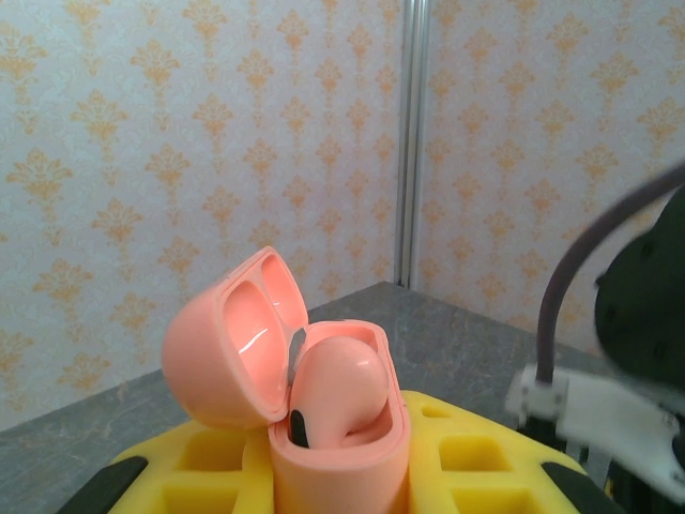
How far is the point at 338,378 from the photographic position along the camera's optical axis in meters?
0.060

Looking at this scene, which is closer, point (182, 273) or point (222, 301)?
point (222, 301)

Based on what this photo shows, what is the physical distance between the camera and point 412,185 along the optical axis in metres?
0.866

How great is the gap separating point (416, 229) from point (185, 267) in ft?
1.621

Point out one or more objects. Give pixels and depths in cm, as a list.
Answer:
- coral-pink charging case (345,454): 5.5 cm

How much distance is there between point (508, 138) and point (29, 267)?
72.4 cm

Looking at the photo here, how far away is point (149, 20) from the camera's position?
19.46 inches

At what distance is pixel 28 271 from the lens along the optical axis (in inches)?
18.45

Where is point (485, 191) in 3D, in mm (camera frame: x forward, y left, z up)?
(775, -273, 123)

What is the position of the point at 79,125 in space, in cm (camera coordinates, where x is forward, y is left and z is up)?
(47.1, 29.1, 14.9)

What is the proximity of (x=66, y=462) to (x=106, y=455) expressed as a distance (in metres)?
0.038

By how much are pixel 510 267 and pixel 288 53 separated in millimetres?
529

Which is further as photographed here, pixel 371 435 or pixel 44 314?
pixel 44 314

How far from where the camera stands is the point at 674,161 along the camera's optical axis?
56.7 cm

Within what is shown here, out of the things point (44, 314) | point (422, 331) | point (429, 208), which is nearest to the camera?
point (44, 314)

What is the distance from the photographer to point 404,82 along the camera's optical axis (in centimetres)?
81.1

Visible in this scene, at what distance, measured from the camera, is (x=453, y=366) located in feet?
2.004

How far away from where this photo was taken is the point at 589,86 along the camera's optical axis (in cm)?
62.0
